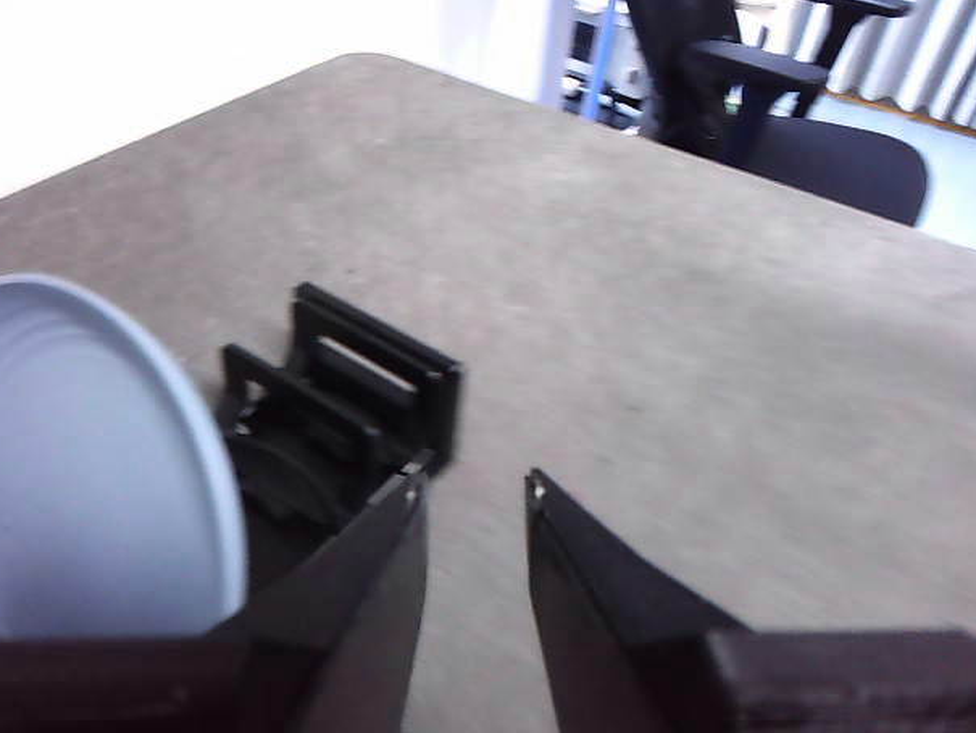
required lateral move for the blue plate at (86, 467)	Left
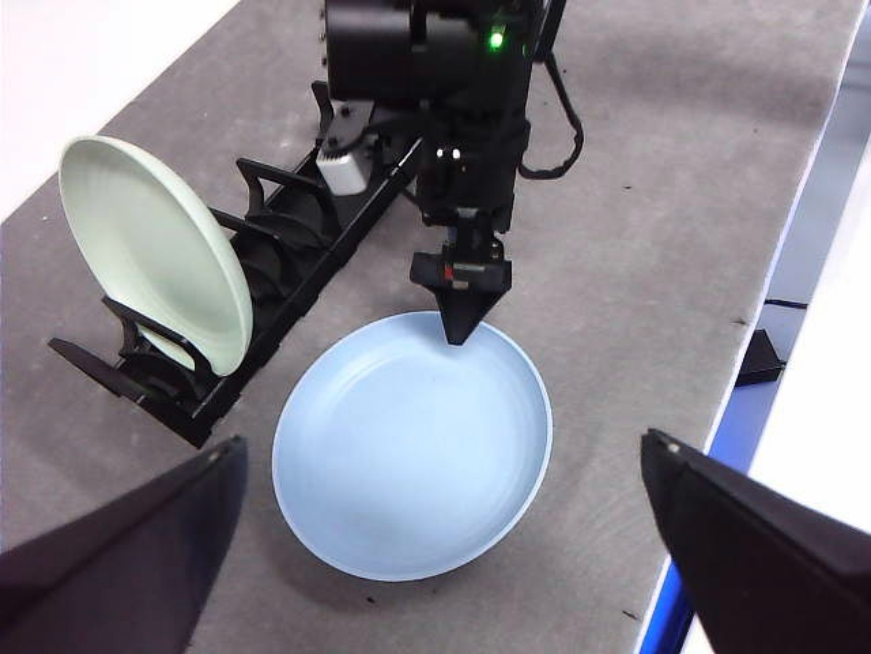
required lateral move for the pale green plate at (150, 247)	Left
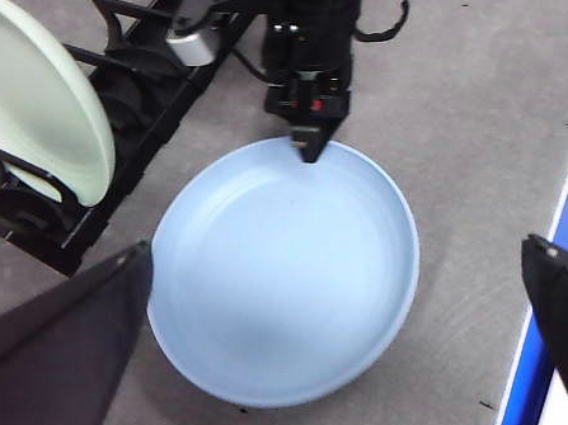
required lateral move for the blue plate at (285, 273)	Left
